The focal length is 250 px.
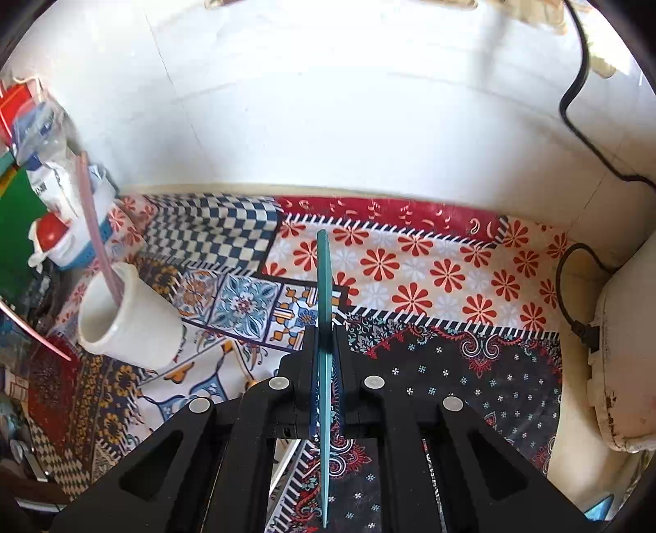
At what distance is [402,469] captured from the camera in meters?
0.042

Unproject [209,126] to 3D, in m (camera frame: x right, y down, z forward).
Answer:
(-0.118, -0.152, 0.218)

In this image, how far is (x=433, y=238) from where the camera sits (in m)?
0.257

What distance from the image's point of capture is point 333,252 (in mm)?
267

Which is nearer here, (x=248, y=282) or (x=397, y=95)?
(x=397, y=95)

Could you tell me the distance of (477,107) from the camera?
13.4cm

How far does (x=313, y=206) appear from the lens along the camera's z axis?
0.264 meters

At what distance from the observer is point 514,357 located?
181 mm

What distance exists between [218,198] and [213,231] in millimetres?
44

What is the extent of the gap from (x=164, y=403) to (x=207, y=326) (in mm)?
101

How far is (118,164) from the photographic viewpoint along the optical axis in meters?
0.295

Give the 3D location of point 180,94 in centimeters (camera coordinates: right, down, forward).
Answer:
(-14.4, -18.1, 18.2)

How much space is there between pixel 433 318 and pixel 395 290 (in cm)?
4.5

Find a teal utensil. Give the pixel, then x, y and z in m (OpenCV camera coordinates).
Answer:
[323, 287], at (0.002, 0.008, 0.127)

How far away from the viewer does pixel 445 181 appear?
0.206 m

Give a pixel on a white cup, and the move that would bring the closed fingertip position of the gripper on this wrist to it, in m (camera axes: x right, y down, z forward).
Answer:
[131,320], offset (-0.157, 0.004, 0.034)

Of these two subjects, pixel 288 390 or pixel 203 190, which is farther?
pixel 203 190

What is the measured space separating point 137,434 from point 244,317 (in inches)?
7.67

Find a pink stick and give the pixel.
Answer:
(96, 229)

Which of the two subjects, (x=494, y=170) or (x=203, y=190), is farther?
(x=203, y=190)
